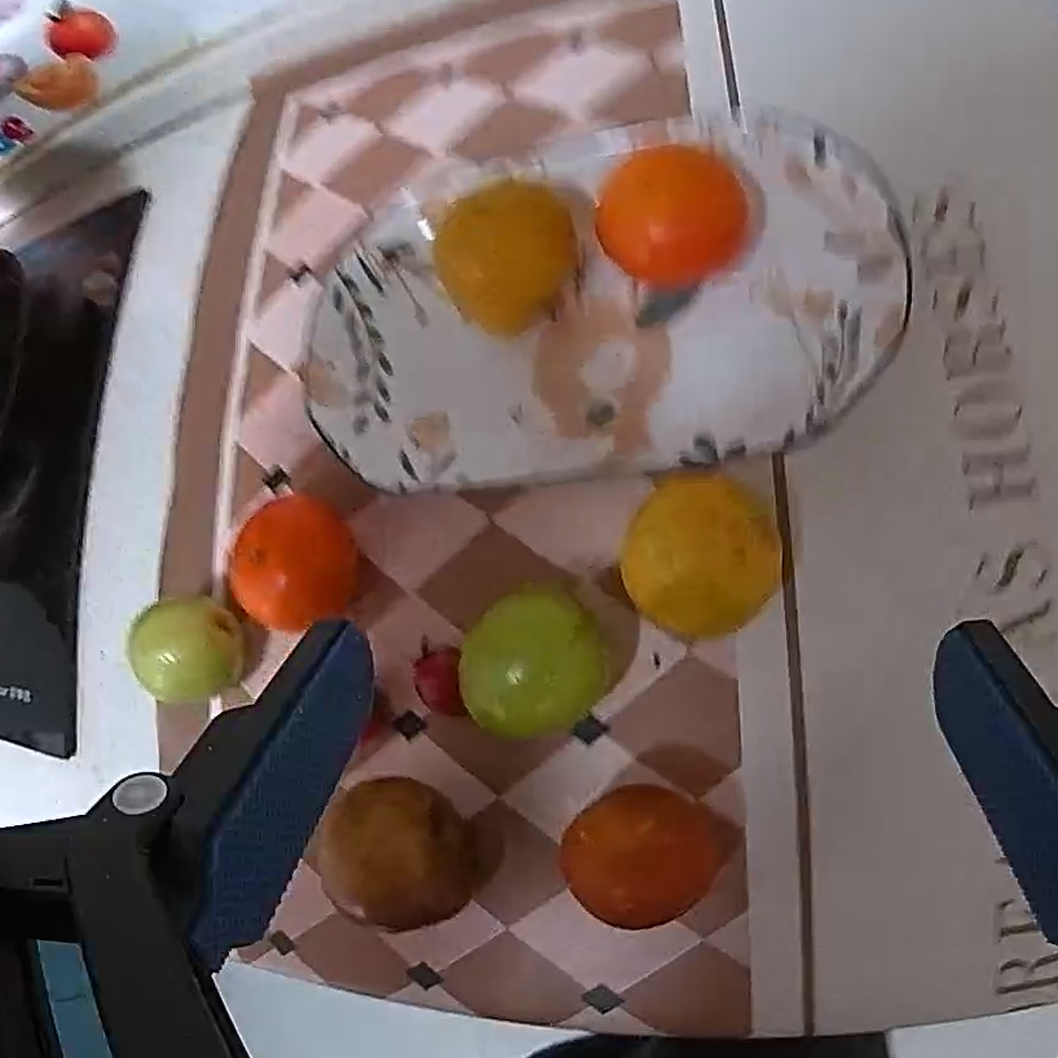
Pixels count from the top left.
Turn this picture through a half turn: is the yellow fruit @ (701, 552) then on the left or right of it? left
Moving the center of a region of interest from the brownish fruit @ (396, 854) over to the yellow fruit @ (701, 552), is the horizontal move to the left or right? right
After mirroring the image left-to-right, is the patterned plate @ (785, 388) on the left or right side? left
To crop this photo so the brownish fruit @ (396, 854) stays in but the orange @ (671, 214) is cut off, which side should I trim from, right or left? right
